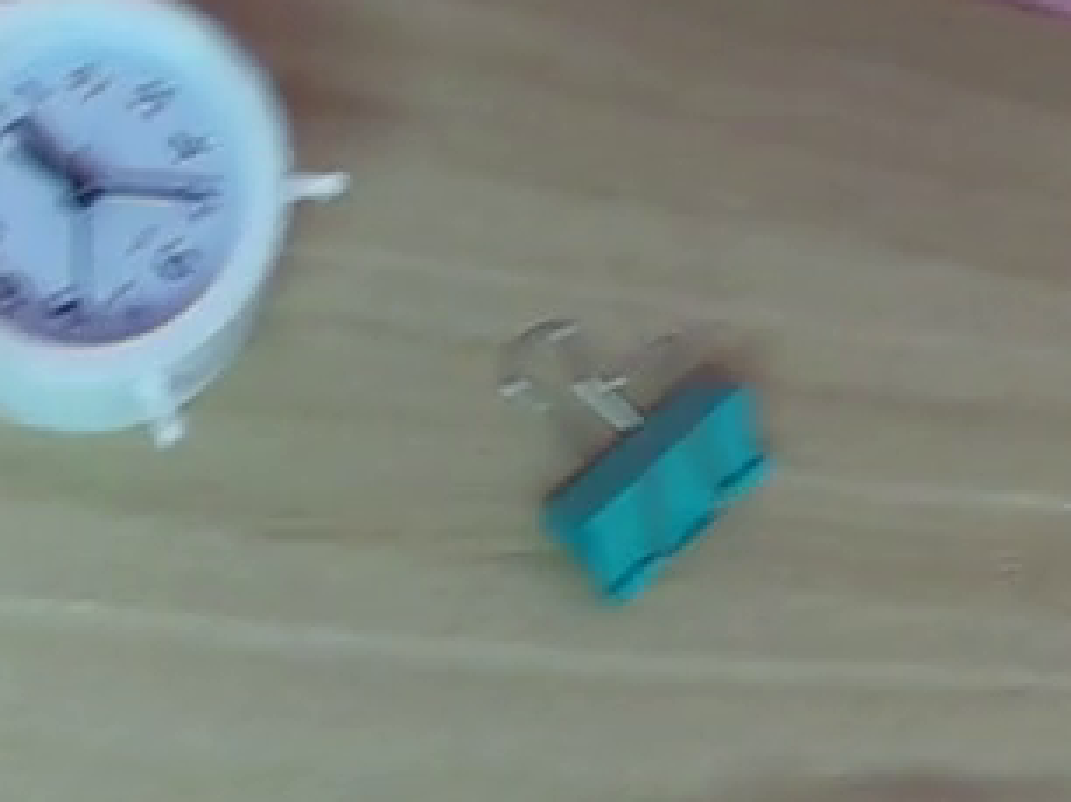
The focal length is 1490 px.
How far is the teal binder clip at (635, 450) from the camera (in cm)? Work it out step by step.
Physical span ≈ 6.1 cm
Opposite edges: (528, 334), (709, 529)
Span in pixels = √((709 - 528)² + (529 - 334)²) = 266 px
Depth = focal length × physical span / span in pixels = 1490 × 6.1 / 266 = 34.2 cm
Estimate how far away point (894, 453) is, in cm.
36.6
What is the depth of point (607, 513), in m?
0.321
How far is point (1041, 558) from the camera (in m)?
0.372
